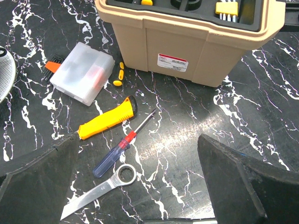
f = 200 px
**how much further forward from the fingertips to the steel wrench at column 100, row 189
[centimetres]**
4.0

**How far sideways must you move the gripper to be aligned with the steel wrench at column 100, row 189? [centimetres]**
left: 6.7

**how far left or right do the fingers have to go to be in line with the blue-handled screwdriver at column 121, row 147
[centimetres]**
left: 3.3

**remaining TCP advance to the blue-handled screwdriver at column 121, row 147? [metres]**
0.105

